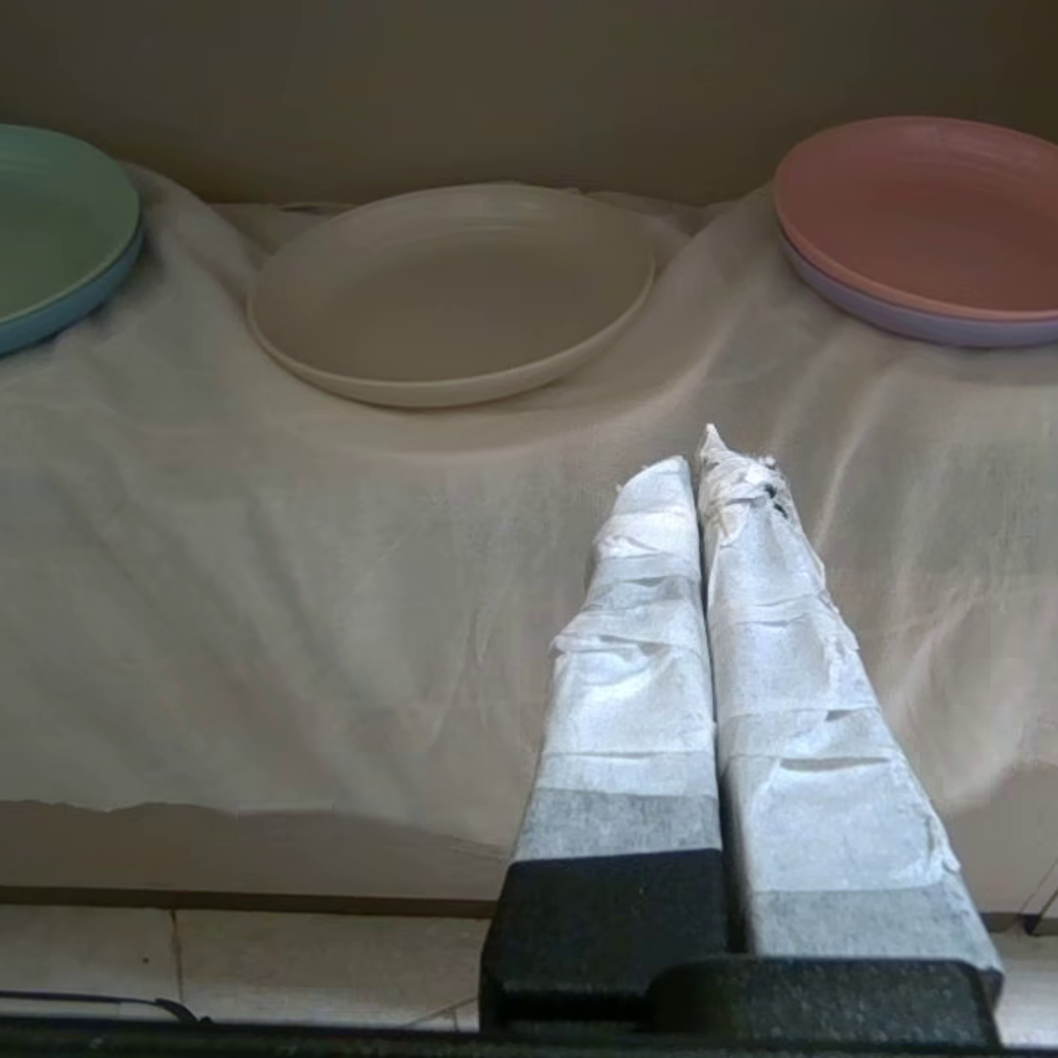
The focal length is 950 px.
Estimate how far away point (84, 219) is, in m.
0.508
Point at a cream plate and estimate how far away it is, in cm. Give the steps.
Position in the image: (453, 288)
Edges: (245, 314), (656, 281)
Apparent size = √((656 - 245)² + (314 - 281)²) = 412 px
True size ≈ 20.2 cm
Depth = focal length · true size / apparent size = 950 · 20.2 / 412 = 46.6 cm
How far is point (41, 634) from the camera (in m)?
0.478
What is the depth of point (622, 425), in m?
0.412
